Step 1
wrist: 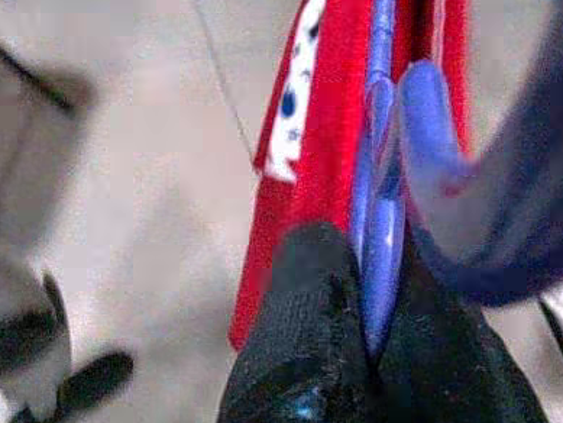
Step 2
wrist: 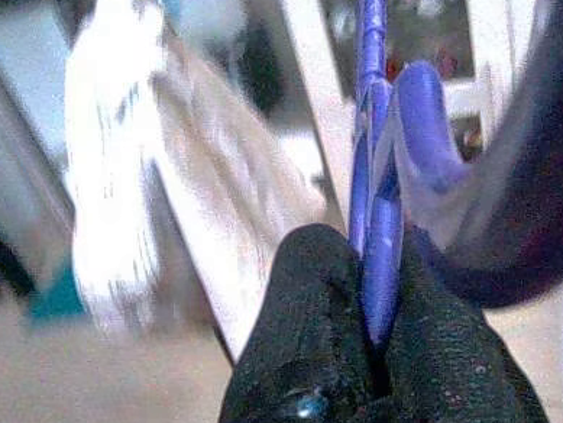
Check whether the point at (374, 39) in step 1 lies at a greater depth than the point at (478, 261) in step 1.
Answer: yes
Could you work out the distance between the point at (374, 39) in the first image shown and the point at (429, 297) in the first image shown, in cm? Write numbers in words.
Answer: five centimetres
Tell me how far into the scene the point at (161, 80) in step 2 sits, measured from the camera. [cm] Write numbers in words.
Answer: forty-six centimetres
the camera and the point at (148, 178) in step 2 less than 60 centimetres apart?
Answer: yes
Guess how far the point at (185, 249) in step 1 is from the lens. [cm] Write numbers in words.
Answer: ninety-two centimetres
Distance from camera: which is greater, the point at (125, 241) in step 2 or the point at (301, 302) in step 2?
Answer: the point at (125, 241) in step 2
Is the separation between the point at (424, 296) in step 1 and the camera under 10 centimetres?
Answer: yes
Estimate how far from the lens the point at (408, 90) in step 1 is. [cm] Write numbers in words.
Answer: seven centimetres
